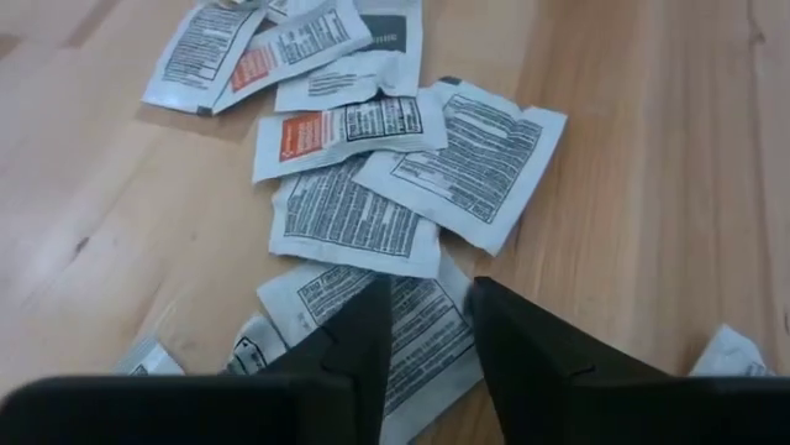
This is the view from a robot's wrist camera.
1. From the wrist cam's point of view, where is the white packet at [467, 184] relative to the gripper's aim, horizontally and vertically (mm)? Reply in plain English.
The offset is 11 millimetres to the right and 25 millimetres up.
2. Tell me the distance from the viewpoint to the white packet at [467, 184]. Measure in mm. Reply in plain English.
Estimated at 118 millimetres.
